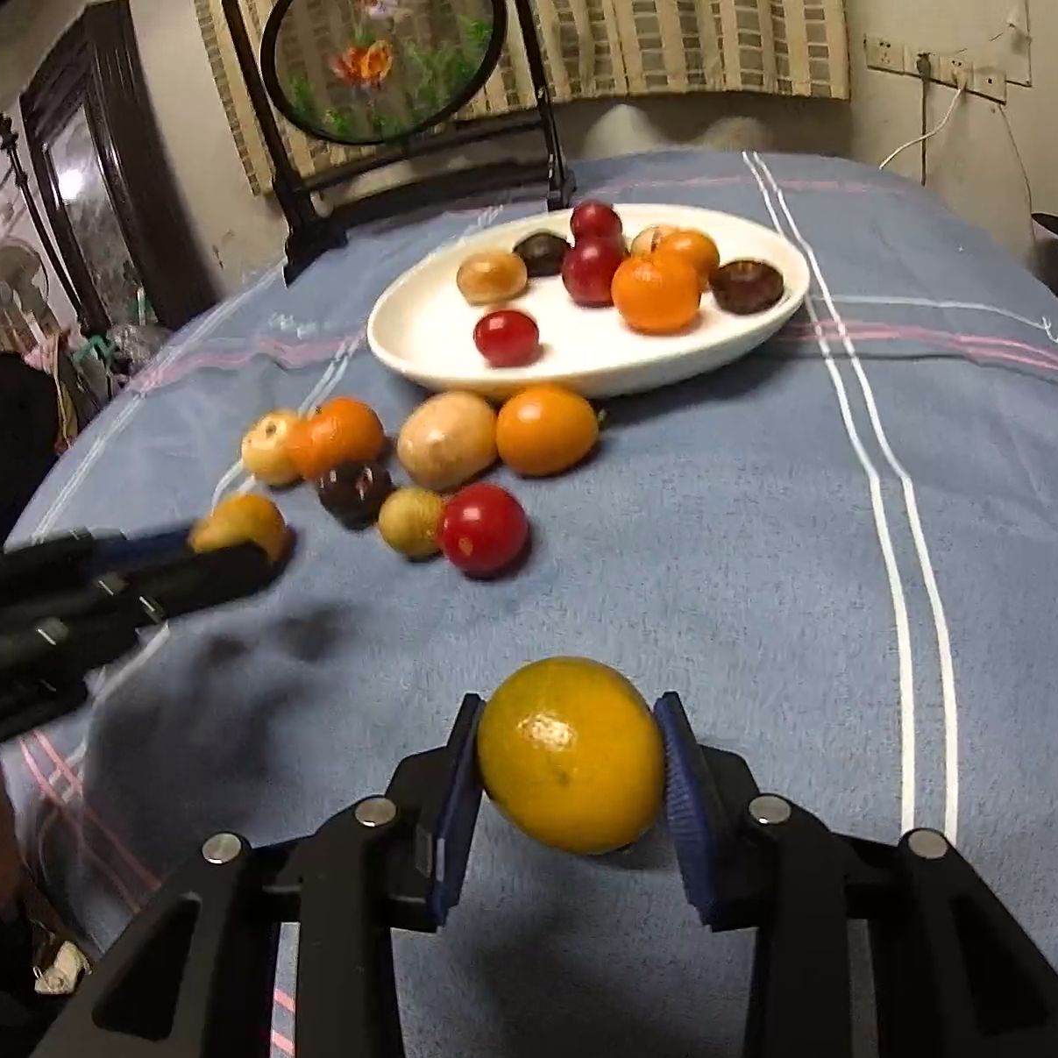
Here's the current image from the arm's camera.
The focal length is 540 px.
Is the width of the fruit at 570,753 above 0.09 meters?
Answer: No
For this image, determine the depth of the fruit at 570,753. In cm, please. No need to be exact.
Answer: About 9 centimeters
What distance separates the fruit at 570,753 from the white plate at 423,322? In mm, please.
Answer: About 304 millimeters
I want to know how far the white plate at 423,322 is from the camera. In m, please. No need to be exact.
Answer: About 0.31 meters
